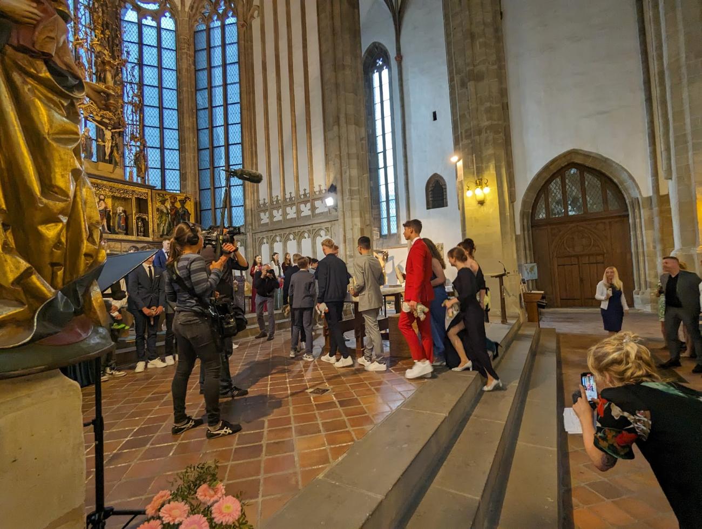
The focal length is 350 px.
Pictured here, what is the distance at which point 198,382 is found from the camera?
13.6 ft

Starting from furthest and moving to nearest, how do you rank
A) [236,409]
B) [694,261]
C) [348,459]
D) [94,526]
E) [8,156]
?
[694,261], [236,409], [348,459], [94,526], [8,156]

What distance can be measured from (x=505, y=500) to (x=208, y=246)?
125 inches

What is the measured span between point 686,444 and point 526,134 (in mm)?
12677

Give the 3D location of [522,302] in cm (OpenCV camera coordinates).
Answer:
(415, 92, 850)

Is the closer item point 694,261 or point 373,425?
point 373,425

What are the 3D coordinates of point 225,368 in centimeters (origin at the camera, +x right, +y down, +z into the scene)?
(-129, 107, 363)

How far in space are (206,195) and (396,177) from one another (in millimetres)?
8910

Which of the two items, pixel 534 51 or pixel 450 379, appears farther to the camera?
pixel 534 51

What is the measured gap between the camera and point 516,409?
135 inches

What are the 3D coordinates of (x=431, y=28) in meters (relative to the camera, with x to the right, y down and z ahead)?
(3.34, -9.83, 14.62)

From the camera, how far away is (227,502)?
1106 millimetres

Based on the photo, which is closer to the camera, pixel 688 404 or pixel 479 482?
pixel 688 404

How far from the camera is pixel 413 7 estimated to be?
49.1 feet

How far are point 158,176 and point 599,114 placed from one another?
1722 centimetres

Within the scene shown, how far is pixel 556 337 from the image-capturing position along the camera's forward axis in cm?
716

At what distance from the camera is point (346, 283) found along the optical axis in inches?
188

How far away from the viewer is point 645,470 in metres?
2.61

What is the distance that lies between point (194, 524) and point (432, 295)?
3103 mm

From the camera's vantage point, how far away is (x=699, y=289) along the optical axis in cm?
471

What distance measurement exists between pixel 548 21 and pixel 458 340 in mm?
12645

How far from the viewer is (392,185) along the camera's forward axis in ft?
51.9

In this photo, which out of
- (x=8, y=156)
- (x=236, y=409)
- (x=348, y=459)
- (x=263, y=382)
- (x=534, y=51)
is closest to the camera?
(x=8, y=156)
